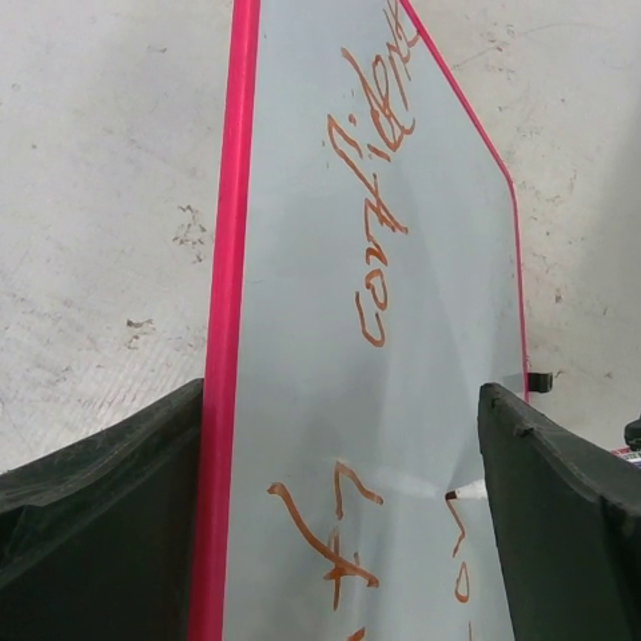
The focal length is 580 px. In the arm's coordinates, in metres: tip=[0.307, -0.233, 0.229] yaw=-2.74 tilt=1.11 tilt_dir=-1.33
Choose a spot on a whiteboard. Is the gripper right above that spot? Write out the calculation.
Whiteboard: pixel (369, 326)
Spot straight below the gripper: (334, 397)
Offset right in the picture ≈ 0.016 m
Offset up in the picture ≈ 0.025 m
Picture right, in the arm's axes = (cos(yaw), sin(yaw)) = (cos(-2.74), sin(-2.74)) = (-0.920, -0.391)
Picture up, in the arm's axes = (-sin(yaw), cos(yaw)) = (0.391, -0.920)
Move = offset right · picture right + offset up · picture up = 0.016 · (-0.920, -0.391) + 0.025 · (0.391, -0.920) = (-0.005, -0.029) m
Target = tip + move = (0.307, -0.233) + (-0.005, -0.029) = (0.302, -0.262) m
Distance to move = √((-0.005)² + (-0.029)²) = 0.029 m
Lined up (within 0.02 m)? 0.029 ≥ 0.02, so no
